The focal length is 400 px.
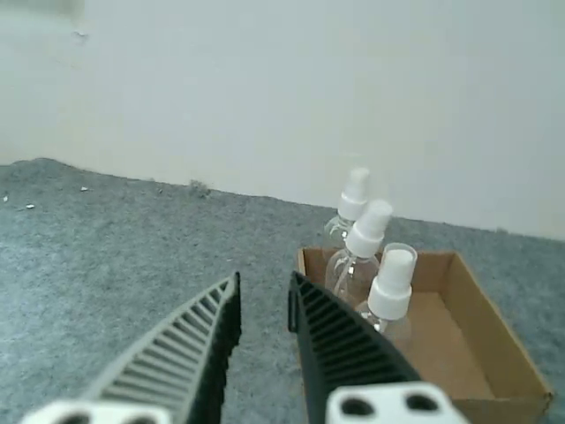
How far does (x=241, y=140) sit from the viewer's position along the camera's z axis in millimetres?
587

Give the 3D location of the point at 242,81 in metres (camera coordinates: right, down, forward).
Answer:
(-0.044, -0.170, 0.532)

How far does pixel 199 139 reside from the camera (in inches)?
23.43

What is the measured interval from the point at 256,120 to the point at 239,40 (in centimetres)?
10.9

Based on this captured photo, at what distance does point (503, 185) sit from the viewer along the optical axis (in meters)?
0.56

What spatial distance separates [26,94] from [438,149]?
1.940 ft

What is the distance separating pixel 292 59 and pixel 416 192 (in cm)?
25.8

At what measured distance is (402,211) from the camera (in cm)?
60.8

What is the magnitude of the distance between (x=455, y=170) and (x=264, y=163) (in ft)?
0.89

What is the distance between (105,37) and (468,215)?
1.828 ft

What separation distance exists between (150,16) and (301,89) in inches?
8.15

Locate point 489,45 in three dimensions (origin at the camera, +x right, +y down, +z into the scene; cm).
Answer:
(24.2, -18.6, 45.3)

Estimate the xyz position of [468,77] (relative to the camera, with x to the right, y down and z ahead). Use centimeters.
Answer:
(22.9, -15.7, 47.7)

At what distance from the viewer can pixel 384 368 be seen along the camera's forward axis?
8.5cm

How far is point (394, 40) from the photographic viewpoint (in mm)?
469

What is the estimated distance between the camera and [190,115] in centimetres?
57.3

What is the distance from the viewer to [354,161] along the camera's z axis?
0.58m

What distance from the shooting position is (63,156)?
2.112 ft
